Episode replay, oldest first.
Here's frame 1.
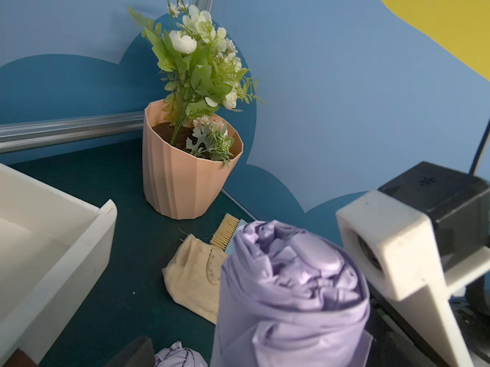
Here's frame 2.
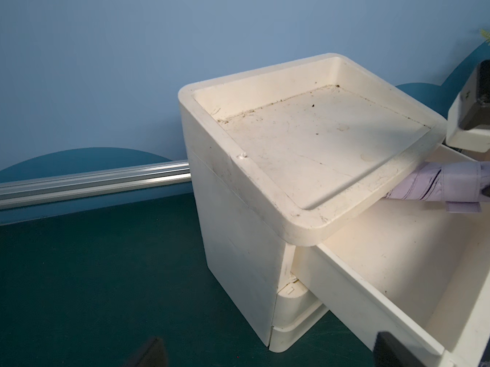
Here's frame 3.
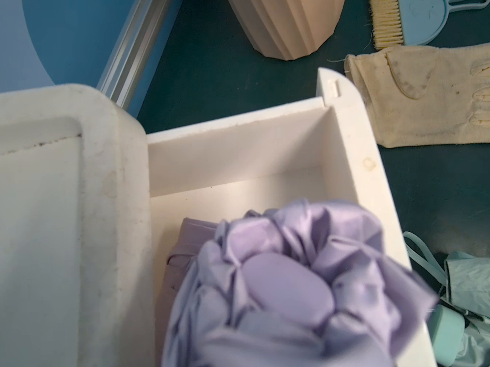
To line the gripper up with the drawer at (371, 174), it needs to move 45 mm to the right.
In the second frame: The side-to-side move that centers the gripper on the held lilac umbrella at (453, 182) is 176 mm to the right.
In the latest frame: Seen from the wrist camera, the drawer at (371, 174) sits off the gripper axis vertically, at 49 mm up.
